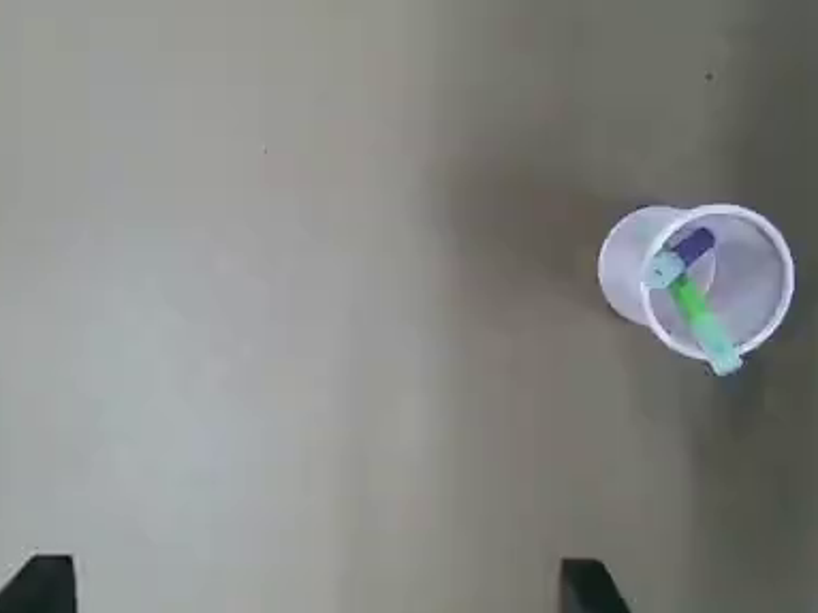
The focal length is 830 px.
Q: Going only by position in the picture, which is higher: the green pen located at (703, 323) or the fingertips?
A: the green pen located at (703, 323)
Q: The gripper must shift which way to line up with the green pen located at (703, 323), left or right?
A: right
